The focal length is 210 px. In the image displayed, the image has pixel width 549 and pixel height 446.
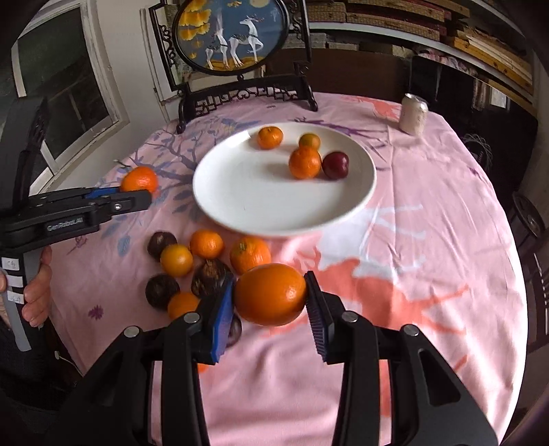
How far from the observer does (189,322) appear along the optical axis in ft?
0.230

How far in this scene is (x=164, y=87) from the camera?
44.87 inches

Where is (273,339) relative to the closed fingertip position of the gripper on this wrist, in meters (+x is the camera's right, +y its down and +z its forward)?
(0.000, 0.065, 0.038)

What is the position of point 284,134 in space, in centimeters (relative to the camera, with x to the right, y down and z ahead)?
(2.3, -16.2, 35.7)

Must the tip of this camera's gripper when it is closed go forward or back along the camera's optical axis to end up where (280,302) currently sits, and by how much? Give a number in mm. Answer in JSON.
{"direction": "back", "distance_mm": 35}

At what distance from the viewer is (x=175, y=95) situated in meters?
1.256

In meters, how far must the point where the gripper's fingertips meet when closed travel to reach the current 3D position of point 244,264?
0.069

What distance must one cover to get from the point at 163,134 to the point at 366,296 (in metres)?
0.621

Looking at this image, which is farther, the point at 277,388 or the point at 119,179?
the point at 119,179

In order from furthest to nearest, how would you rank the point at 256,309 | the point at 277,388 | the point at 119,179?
1. the point at 119,179
2. the point at 277,388
3. the point at 256,309

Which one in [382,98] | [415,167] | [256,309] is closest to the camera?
[256,309]

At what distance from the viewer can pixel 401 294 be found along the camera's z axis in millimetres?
170

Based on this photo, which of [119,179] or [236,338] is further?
[119,179]

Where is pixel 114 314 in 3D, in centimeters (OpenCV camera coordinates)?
(-19.1, 11.0, 18.7)

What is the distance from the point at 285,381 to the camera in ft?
0.457

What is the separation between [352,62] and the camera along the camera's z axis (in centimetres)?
82.2

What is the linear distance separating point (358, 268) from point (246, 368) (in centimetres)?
14.5

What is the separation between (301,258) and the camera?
219 millimetres

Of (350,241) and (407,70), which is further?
(407,70)

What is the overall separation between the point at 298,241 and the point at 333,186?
0.325 feet

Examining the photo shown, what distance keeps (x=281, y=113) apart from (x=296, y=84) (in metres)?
0.121

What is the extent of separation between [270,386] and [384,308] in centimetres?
12.3

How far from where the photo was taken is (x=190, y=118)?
0.547m

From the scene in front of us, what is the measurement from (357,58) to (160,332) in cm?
127.1

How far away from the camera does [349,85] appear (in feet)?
3.025

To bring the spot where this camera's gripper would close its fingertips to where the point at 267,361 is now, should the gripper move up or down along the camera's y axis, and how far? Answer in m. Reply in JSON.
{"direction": "down", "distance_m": 0.082}

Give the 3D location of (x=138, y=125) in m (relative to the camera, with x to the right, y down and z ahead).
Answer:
(-0.896, -0.664, 1.103)
